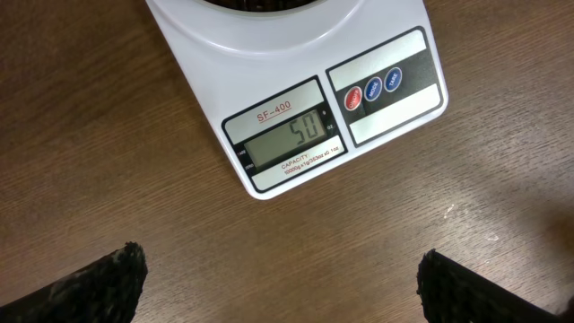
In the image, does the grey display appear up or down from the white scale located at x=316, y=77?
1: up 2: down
2

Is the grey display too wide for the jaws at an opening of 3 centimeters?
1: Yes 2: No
2

